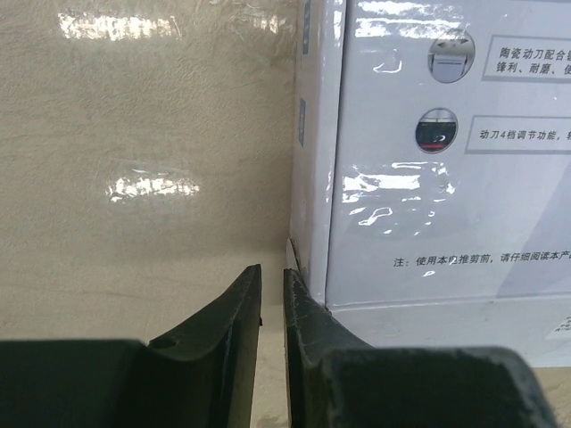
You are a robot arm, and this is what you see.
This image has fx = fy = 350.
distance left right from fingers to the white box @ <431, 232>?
Just about 5.6 centimeters right.

